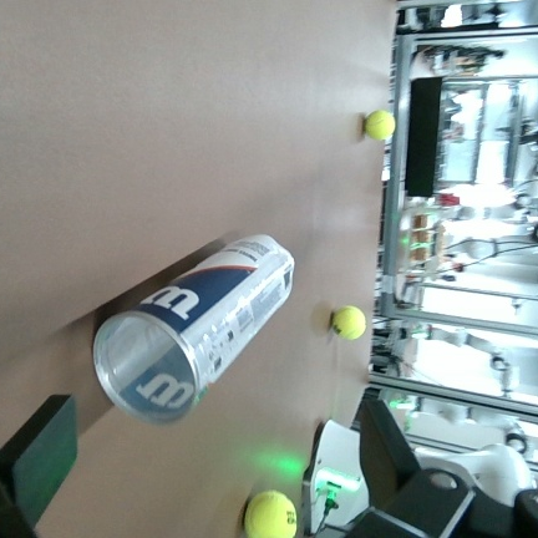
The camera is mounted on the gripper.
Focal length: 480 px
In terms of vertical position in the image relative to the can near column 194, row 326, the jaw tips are further down.
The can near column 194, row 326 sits 13.9 cm from the gripper's fingertips.
